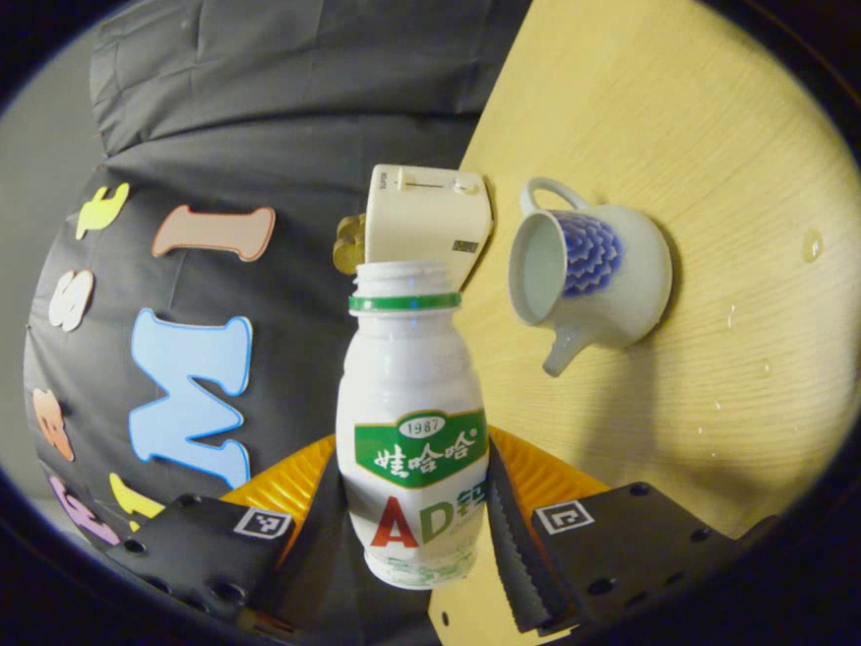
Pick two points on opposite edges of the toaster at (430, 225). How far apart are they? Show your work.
Actual size ≈ 14.0 cm
Edge pixels: (365, 214), (489, 236)
Size in the image = sqrt((489 - 365)^2 + (236 - 214)^2) = 126 px
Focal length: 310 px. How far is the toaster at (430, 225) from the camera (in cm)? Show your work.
Distance from the camera = focal length * actual size / size in the image = 310 * 14.0 / 126 = 34.4 cm
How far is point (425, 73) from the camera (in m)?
0.49
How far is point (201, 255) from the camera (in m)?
0.54
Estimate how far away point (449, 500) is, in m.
0.09
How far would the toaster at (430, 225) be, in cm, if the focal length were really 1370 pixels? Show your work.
Distance from the camera = focal length * actual size / size in the image = 1370 * 14.0 / 126 = 152.2 cm
